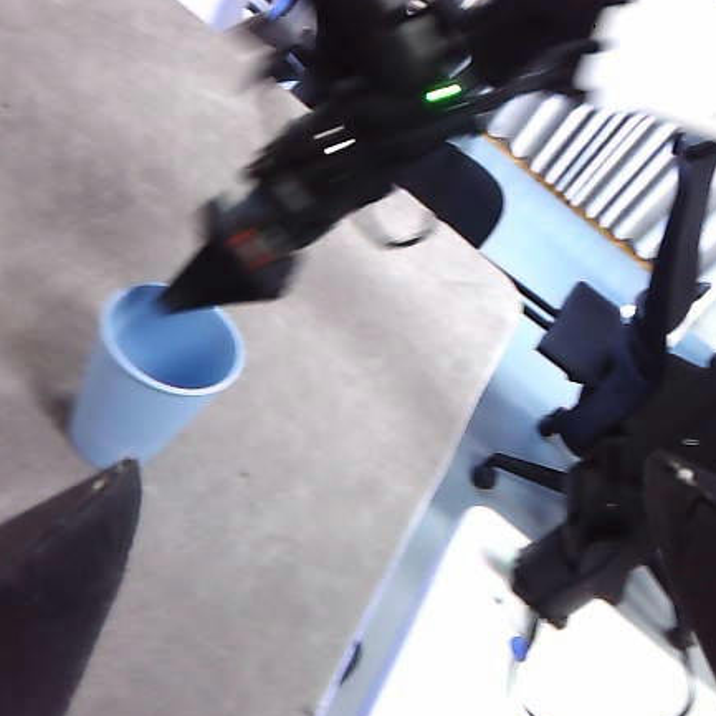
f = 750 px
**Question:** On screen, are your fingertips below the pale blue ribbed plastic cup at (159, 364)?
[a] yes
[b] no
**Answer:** a

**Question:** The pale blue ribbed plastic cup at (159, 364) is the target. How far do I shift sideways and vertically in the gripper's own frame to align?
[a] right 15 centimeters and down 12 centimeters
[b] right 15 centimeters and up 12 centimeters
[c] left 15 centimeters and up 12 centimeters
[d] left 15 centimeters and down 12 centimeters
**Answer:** d

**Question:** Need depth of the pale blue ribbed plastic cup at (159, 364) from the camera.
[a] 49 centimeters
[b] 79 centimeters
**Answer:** a

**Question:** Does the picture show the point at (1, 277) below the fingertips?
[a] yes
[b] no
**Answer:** b

